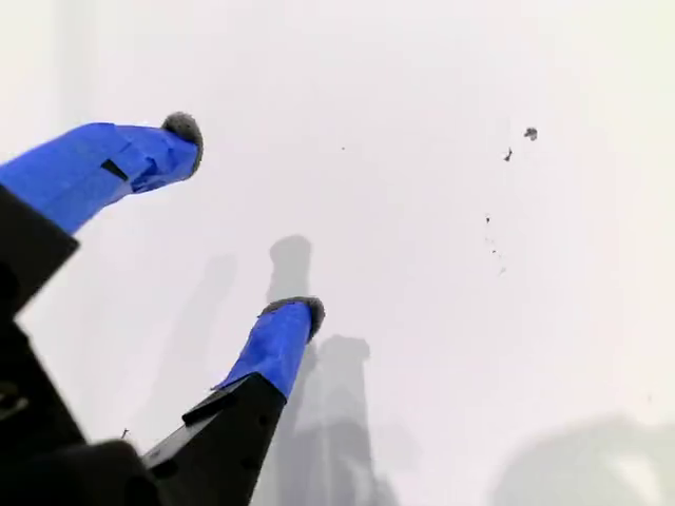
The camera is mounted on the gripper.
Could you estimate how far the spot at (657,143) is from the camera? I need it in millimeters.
The depth is 135mm.
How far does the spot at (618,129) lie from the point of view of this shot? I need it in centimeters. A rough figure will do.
The spot at (618,129) sits about 14cm away.
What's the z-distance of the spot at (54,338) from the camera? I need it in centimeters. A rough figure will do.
It's roughly 22cm from the lens.
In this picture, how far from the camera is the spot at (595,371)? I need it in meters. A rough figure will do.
Its depth is about 0.13m.
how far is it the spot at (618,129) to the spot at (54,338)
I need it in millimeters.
Straight line: 243mm.
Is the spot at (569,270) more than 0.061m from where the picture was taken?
yep
